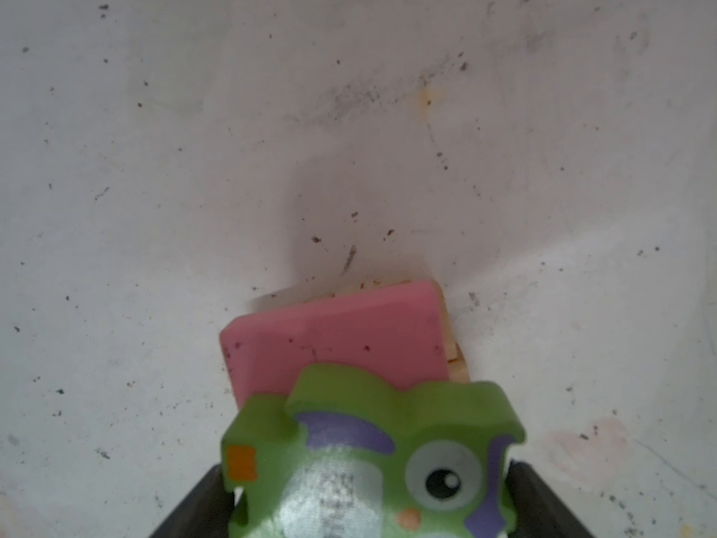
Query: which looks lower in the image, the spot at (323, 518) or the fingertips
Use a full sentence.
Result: The spot at (323, 518) is lower in the image.
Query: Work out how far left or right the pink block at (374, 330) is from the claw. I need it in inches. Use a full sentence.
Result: Centering the tool tip on the pink block at (374, 330) calls for a sideways translation of 0.1 inches to the right.
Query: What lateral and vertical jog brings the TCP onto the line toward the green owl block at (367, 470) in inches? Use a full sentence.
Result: The gripper is lined up with the green owl block at (367, 470) once it moves 0.0 inches to the right and 0.5 inches up.
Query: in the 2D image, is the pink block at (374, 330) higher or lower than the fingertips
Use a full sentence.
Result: In the 2D image, the pink block at (374, 330) appears higher than the fingertips.
